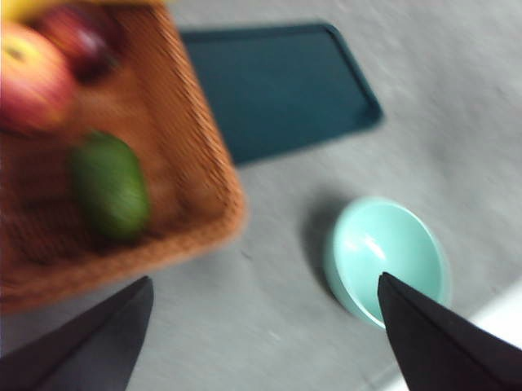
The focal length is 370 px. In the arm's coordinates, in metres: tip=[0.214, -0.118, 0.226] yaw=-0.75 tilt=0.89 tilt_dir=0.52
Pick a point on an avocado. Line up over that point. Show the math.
Avocado: at (111, 186)
Where the gripper would land: (181, 346)
Offset right in the picture ≈ -0.069 m
Offset up in the picture ≈ 0.099 m
Picture right, in the arm's axes = (cos(yaw), sin(yaw)) = (cos(-0.75), sin(-0.75)) = (0.732, -0.682)
Picture up, in the arm's axes = (-sin(yaw), cos(yaw)) = (0.682, 0.732)
Move = offset right × picture right + offset up × picture up = -0.069 × (0.732, -0.682) + 0.099 × (0.682, 0.732) = (0.017, 0.120) m
New position = tip + move = (0.214, -0.118) + (0.017, 0.120) = (0.231, 0.002) m
Length of the move = √(0.017² + 0.120²) = 0.121 m
Lined up before the move (within 0.02 m)? 0.121 ≥ 0.02, so no
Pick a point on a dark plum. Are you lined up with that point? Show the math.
Dark plum: at (81, 41)
Where the gripper would land: (181, 346)
Offset right in the picture ≈ -0.111 m
Offset up in the picture ≈ 0.216 m
Picture right, in the arm's axes = (cos(yaw), sin(yaw)) = (cos(-0.75), sin(-0.75)) = (0.732, -0.682)
Picture up, in the arm's axes = (-sin(yaw), cos(yaw)) = (0.682, 0.732)
Move = offset right × picture right + offset up × picture up = -0.111 × (0.732, -0.682) + 0.216 × (0.682, 0.732) = (0.066, 0.234) m
New position = tip + move = (0.214, -0.118) + (0.066, 0.234) = (0.280, 0.116) m
Length of the move = √(0.066² + 0.234²) = 0.243 m
Lined up (within 0.02 m)? 0.243 ≥ 0.02, so no
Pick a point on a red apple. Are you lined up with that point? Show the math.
Red apple: at (28, 81)
Where the gripper would land: (181, 346)
Offset right in the picture ≈ -0.132 m
Offset up in the picture ≈ 0.159 m
Picture right, in the arm's axes = (cos(yaw), sin(yaw)) = (cos(-0.75), sin(-0.75)) = (0.732, -0.682)
Picture up, in the arm's axes = (-sin(yaw), cos(yaw)) = (0.682, 0.732)
Move = offset right × picture right + offset up × picture up = -0.132 × (0.732, -0.682) + 0.159 × (0.682, 0.732) = (0.012, 0.206) m
New position = tip + move = (0.214, -0.118) + (0.012, 0.206) = (0.226, 0.088) m
Length of the move = √(0.012² + 0.206²) = 0.206 m
Lined up (within 0.02 m)? 0.206 ≥ 0.02, so no
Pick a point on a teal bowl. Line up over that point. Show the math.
Teal bowl: at (387, 257)
Where the gripper would land: (181, 346)
Offset right in the picture ≈ 0.212 m
Offset up in the picture ≈ 0.095 m
Picture right, in the arm's axes = (cos(yaw), sin(yaw)) = (cos(-0.75), sin(-0.75)) = (0.732, -0.682)
Picture up, in the arm's axes = (-sin(yaw), cos(yaw)) = (0.682, 0.732)
Move = offset right × picture right + offset up × picture up = 0.212 × (0.732, -0.682) + 0.095 × (0.682, 0.732) = (0.220, -0.075) m
New position = tip + move = (0.214, -0.118) + (0.220, -0.075) = (0.434, -0.193) m
Length of the move = √(0.220² + (-0.075)²) = 0.232 m
Lined up before the move (within 0.02 m)? 0.232 ≥ 0.02, so no
